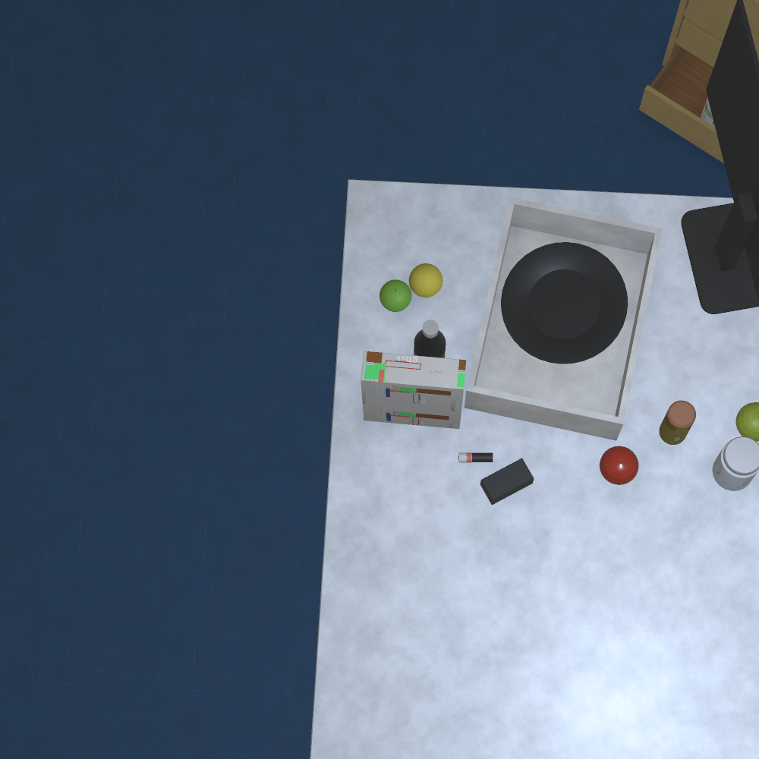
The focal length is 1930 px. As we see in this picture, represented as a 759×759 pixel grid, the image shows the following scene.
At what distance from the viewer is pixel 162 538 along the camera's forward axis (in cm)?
447.6

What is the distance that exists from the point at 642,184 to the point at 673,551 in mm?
1337

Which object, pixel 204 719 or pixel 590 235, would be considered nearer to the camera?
pixel 590 235

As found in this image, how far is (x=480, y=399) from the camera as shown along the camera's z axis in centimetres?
365.4

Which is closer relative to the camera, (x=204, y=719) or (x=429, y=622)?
(x=429, y=622)

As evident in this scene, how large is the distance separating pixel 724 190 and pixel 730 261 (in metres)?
1.00

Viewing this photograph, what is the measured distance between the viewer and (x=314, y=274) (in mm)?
4657

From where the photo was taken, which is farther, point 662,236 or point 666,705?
point 662,236

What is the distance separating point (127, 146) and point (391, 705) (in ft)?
5.88

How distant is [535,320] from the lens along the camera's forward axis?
3696mm

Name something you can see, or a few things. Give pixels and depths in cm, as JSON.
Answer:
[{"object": "battery", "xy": [476, 457], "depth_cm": 368.7}, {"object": "box", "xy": [412, 389], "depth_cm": 349.3}]

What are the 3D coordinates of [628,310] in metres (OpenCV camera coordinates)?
(0.490, -0.135, 3.784)

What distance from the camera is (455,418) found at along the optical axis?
11.981ft

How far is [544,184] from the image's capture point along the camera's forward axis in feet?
15.47

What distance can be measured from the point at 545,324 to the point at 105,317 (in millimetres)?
1357

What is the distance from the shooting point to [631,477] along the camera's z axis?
364.0 cm

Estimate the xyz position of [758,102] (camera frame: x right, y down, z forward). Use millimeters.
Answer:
(668, -489, 3396)

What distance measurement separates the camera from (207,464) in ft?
14.85
